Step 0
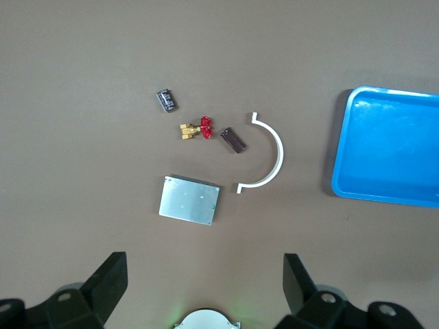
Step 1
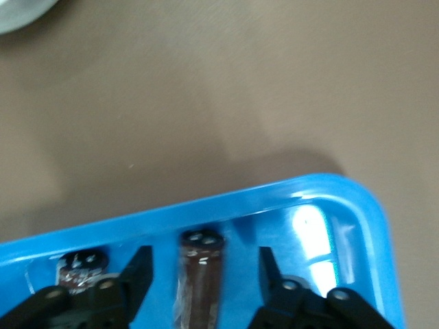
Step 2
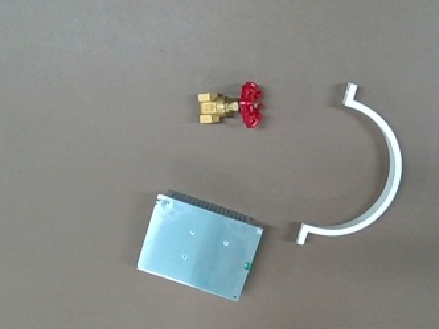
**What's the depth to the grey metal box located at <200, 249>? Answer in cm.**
approximately 60.5 cm

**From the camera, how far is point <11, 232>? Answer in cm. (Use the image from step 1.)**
approximately 18.9 cm

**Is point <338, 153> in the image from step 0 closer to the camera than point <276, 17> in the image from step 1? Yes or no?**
no

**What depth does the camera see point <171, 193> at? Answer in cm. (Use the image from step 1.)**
approximately 17.6 cm

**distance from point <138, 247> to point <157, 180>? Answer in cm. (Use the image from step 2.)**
approximately 9.2 cm

